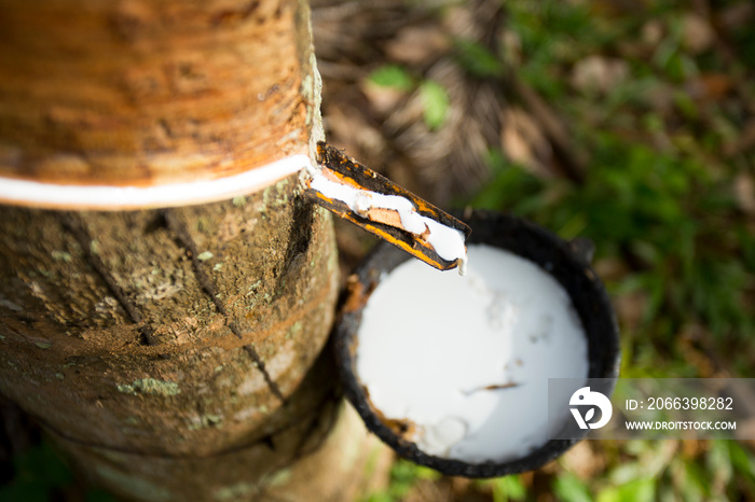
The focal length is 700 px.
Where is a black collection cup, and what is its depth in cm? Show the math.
Location: (522, 247)
Opposite edges: (345, 391), (600, 281)
Span in pixels = √((600 − 345)² + (391 − 281)²) = 278 px
Physical span ≈ 13.5 cm
Depth = focal length × physical span / span in pixels = 700 × 13.5 / 278 = 34.0 cm
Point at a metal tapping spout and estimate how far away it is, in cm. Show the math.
Location: (386, 209)
Opposite edges: (311, 170), (466, 259)
Span in pixels = √((466 − 311)² + (259 − 170)²) = 179 px
Physical span ≈ 6.3 cm
Depth = focal length × physical span / span in pixels = 700 × 6.3 / 179 = 24.6 cm
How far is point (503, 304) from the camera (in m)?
0.36
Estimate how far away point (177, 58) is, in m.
0.19
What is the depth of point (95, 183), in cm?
20.1
